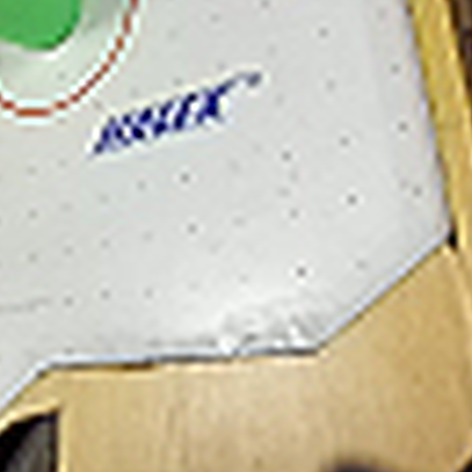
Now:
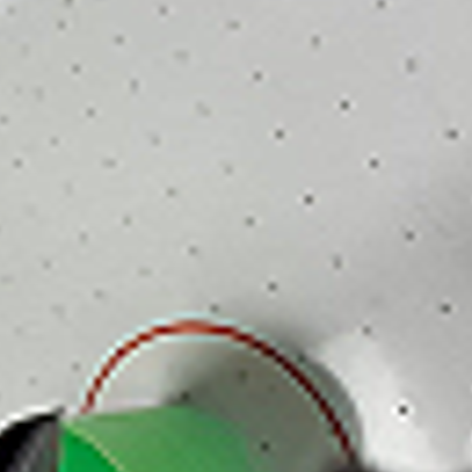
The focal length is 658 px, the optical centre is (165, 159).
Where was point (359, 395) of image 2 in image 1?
out of view
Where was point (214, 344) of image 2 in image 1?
out of view
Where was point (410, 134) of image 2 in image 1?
out of view
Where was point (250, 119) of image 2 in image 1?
out of view
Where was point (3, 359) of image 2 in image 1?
out of view
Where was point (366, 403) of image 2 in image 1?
out of view
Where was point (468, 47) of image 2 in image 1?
out of view
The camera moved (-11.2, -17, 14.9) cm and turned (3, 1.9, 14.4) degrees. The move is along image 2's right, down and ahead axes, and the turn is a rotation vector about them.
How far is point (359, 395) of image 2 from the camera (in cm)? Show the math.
Same point in image 1: out of view, so can't triangulate
Depth ≈ 21.8 cm
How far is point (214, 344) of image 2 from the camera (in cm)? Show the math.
Same point in image 1: out of view, so can't triangulate
Depth ≈ 25.1 cm
